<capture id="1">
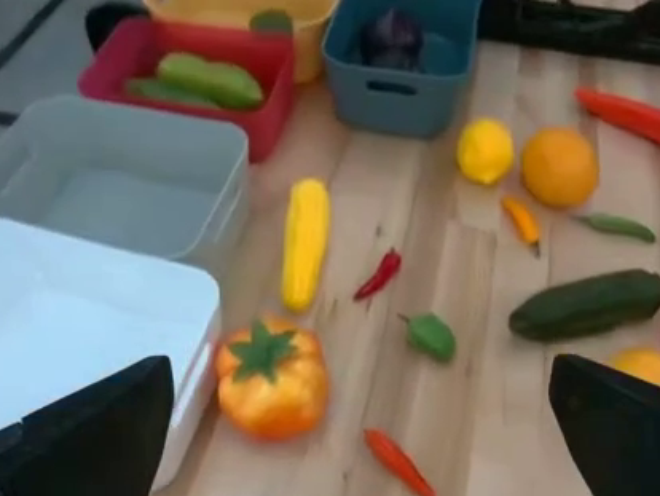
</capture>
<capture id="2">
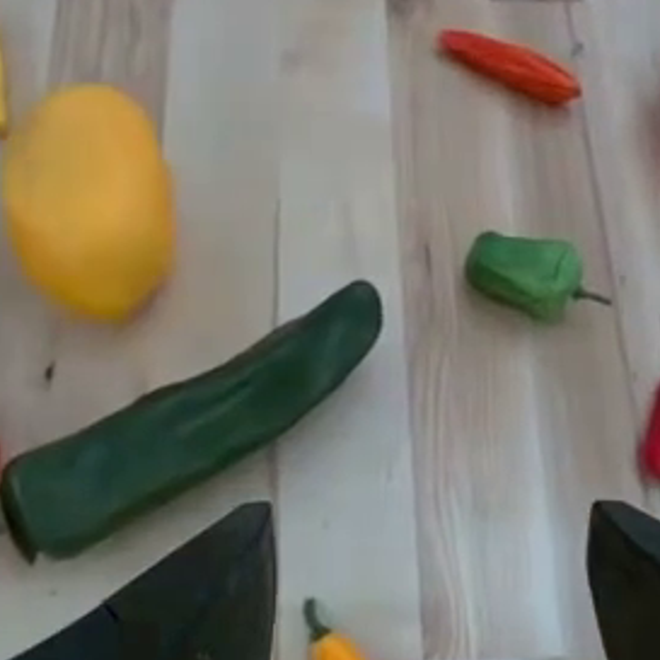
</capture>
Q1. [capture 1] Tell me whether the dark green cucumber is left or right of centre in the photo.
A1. Right

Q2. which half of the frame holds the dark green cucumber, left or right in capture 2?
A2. Left

